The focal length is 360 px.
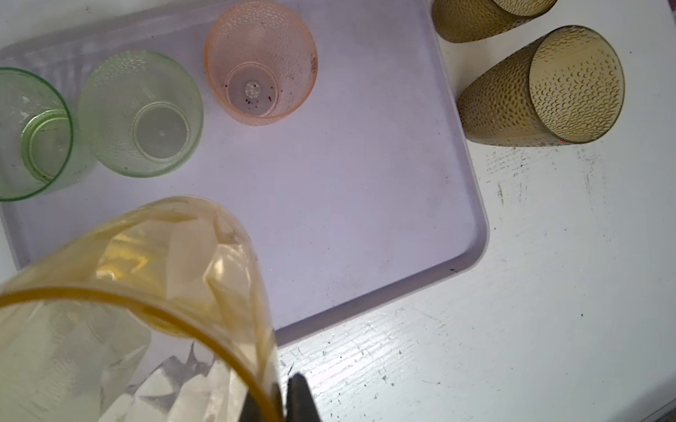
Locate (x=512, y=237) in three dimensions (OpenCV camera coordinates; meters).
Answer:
(0.162, 0.022, 0.385)

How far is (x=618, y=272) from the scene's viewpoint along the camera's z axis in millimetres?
425

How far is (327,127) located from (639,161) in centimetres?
33.0

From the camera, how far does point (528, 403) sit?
1.307ft

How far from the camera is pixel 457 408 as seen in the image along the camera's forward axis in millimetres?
374

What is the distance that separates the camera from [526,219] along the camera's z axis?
390mm

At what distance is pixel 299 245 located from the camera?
31.7 cm

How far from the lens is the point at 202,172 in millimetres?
288

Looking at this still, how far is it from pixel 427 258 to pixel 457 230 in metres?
0.04

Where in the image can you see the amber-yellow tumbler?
(96, 345)

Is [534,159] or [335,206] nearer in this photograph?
[335,206]

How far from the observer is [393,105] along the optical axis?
0.34 meters

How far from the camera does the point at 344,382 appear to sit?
338 millimetres

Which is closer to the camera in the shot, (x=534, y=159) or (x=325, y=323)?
(x=325, y=323)

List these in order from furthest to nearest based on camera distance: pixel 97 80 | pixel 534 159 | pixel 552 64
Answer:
pixel 534 159 > pixel 552 64 > pixel 97 80

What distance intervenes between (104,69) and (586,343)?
0.48m

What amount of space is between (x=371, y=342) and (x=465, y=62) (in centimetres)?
25.9

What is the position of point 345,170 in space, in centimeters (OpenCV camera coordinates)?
(0.4, -3.5, 32.7)
